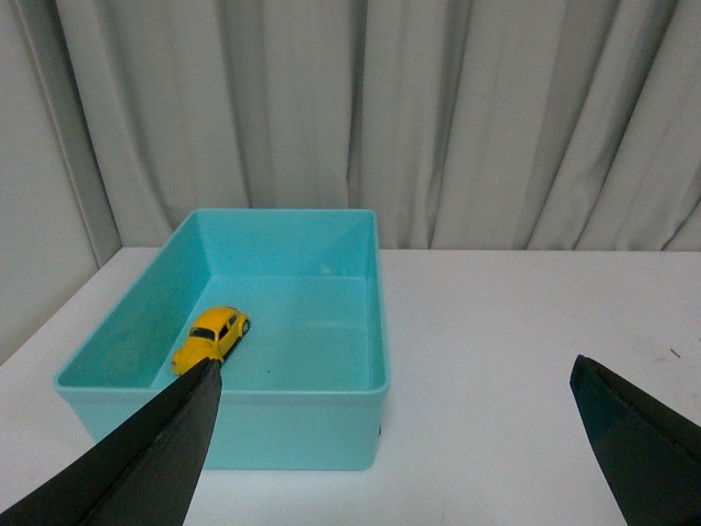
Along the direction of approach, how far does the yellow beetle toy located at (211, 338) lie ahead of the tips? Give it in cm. Close to 26.3 centimetres.
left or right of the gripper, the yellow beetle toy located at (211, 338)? It's left for the yellow beetle toy located at (211, 338).
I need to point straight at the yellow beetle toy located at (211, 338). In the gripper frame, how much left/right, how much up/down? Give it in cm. Aligning the claw with the yellow beetle toy located at (211, 338) in the end effector's frame takes 14.5 centimetres left and 20.6 centimetres down.
